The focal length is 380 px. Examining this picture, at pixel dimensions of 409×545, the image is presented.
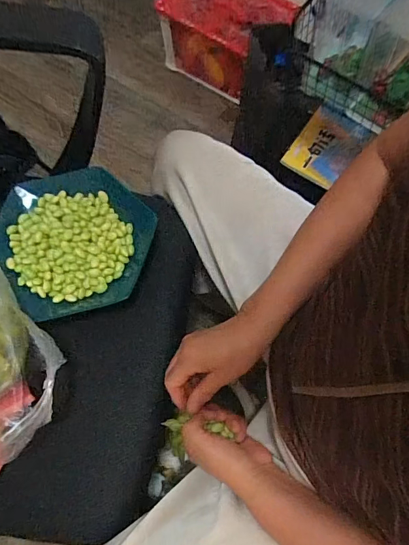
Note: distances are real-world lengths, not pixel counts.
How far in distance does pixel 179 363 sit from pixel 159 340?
181 mm

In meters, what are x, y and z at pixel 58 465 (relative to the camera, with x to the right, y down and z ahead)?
(-0.185, 0.249, 0.449)

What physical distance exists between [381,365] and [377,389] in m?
0.016

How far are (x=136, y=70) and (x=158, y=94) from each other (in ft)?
0.326

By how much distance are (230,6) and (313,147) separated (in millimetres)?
761

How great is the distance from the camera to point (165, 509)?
14.51 inches

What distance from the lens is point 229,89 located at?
121.3 cm

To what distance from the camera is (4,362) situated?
39.6 centimetres

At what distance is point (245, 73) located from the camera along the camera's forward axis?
1.156 meters

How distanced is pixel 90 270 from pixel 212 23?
95.4 centimetres

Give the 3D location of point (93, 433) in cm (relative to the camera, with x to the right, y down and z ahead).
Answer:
(-15.1, 22.4, 48.8)

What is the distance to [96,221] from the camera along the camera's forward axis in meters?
0.502

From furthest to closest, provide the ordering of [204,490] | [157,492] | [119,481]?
1. [157,492]
2. [119,481]
3. [204,490]

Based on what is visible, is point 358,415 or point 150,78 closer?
point 358,415

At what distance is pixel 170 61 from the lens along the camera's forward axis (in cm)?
123.5

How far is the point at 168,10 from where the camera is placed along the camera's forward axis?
1.214 m

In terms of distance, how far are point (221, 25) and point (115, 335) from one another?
975 millimetres

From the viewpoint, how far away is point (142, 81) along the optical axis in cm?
124.7

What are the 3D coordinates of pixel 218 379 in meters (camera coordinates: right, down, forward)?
(0.016, 0.123, 0.397)

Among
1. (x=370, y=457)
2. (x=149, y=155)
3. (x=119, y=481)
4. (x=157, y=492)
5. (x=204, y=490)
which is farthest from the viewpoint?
(x=149, y=155)

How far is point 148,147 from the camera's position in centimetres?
115.3

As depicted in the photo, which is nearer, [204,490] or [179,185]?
[204,490]

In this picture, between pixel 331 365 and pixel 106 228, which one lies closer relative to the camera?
pixel 331 365
